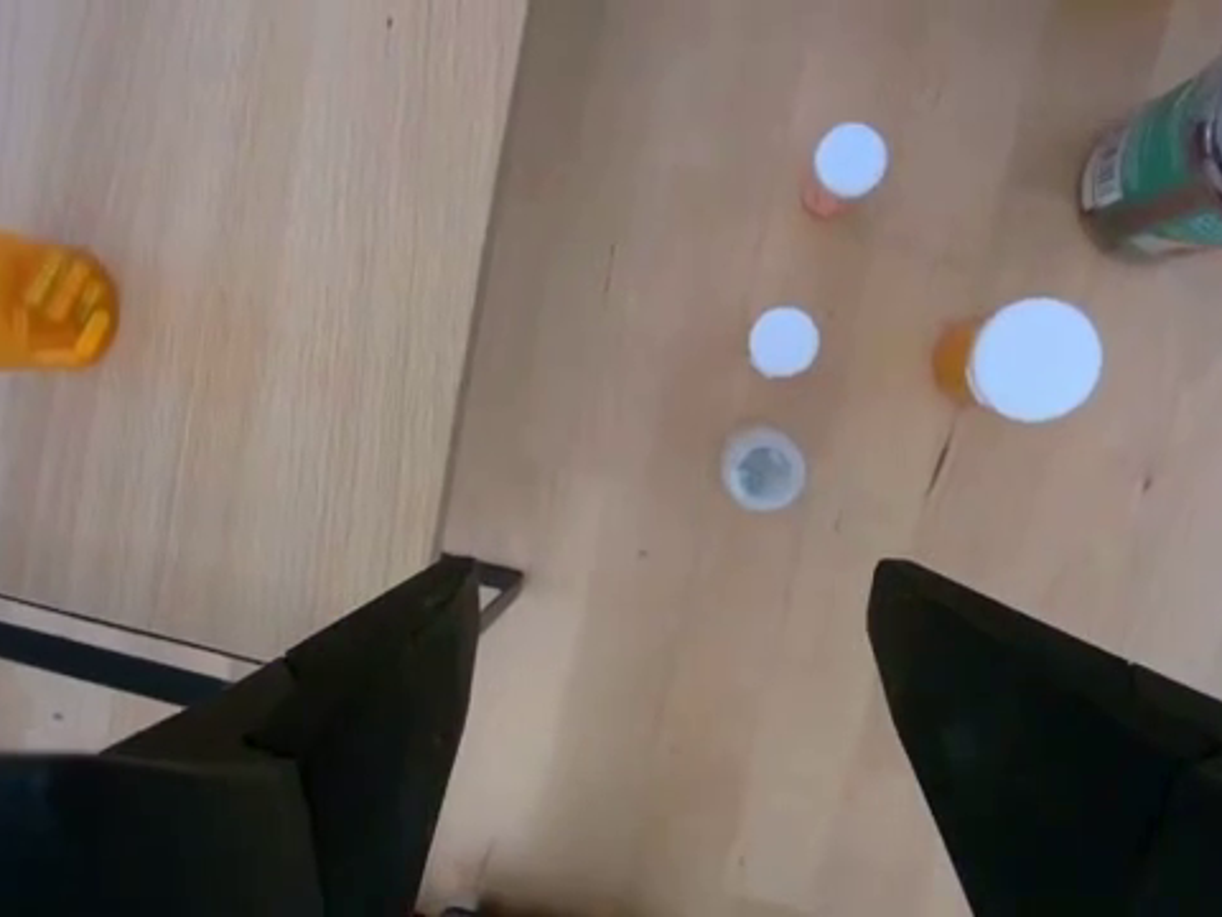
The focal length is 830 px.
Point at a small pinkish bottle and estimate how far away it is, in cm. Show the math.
Pixel: (851, 151)
Edge pixels: (818, 148), (863, 193)
Size in pixels = √((863 - 818)² + (193 - 148)²) = 64 px
Physical size ≈ 2.4 cm
Depth = focal length · physical size / size in pixels = 830 · 2.4 / 64 = 31.1 cm
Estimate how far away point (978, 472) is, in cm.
37.4
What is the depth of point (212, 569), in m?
0.257
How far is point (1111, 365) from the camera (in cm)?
36.4
